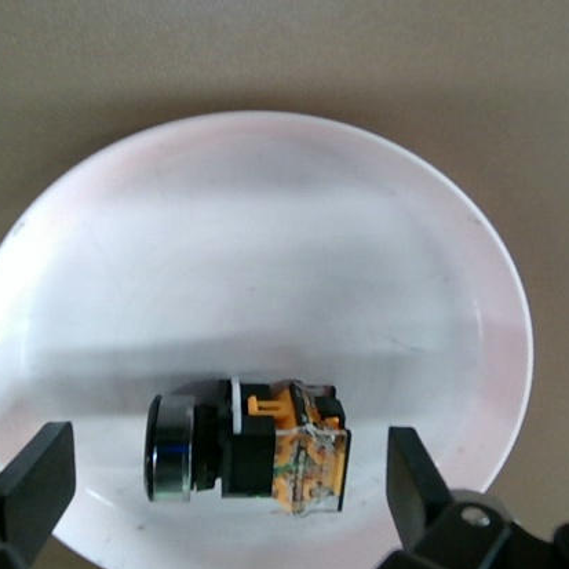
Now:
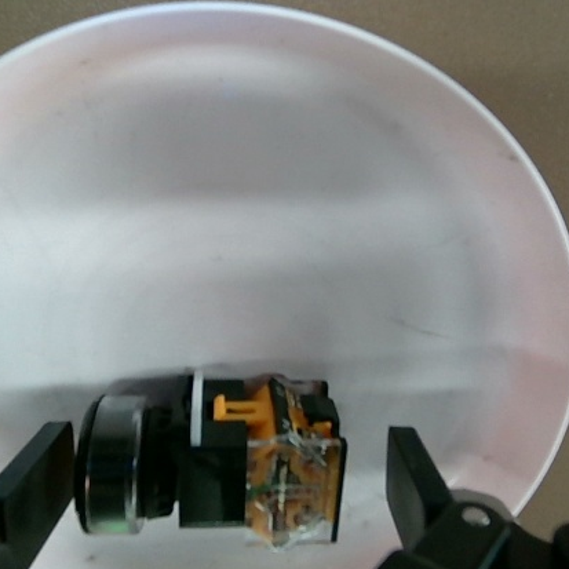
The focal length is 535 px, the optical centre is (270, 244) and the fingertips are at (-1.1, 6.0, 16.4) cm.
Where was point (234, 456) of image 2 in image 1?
[265, 442]
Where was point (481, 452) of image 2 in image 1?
[456, 445]
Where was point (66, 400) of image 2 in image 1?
[128, 397]
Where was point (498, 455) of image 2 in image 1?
[469, 447]
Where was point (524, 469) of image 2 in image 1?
[489, 458]
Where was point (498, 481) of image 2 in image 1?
[469, 468]
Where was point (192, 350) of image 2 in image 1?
[229, 359]
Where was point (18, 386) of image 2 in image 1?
[90, 385]
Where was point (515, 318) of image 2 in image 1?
[481, 339]
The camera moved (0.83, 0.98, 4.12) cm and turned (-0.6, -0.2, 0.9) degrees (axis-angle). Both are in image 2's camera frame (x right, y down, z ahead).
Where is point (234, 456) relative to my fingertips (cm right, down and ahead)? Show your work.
Same point in image 1: (265, 442)
Lens distortion: small
Corrected for the turn = (265, 442) rotated by (0.6, 0.2, -0.9) degrees = (270, 436)
Parallax in x = 270 - 234 = 36 px
Pixels from centre = 270 - 270 = 0 px
Depth = (focal length × move right - pixels from centre × move ahead) / parallax = (535 × 0.83 - 0 × 4.12) / 36 = (444.05 - 0) / 36 = 444.05 / 36 = 12.3 cm
Right of the camera = (x - centre x) × depth / focal length = (234 - 270) × 12.3 / 535 = -0.8 cm
Down from the camera = (y - centre y) × depth / focal length = (456 - 244) × 12.3 / 535 = 4.9 cm
Offset = (right, down, depth) - fingertips = (-0.8, 4.9, 12.3) - (-1.1, 6.0, 16.4) = (0.3, -1.1, -4.1) cm
Between the fingers? maybe
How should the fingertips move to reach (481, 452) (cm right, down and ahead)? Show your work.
Same point in image 1: (456, 445)
Lens distortion: small
Corrected for the turn = (456, 445) rotated by (0.6, 0.2, -0.9) degrees = (460, 436)
Parallax in x = 460 - 481 = -21 px
Pixels from centre = 460 - 270 = 190 px
Depth = (focal length × move right - pixels from centre × move ahead) / parallax = (535 × 0.83 - 190 × 4.12) / (-21) = (444.05 - 782.8) / (-21) = -338.75 / (-21) = 16.1 cm
Right of the camera = (x - centre x) × depth / focal length = (481 - 270) × 16.1 / 535 = 6.3 cm
Down from the camera = (y - centre y) × depth / focal length = (452 - 244) × 16.1 / 535 = 6.3 cm
Offset = (right, down, depth) - fingertips = (6.3, 6.3, 16.1) - (-1.1, 6.0, 16.4) = (7.4, 0.3, -0.3) cm
Between the fingers? no
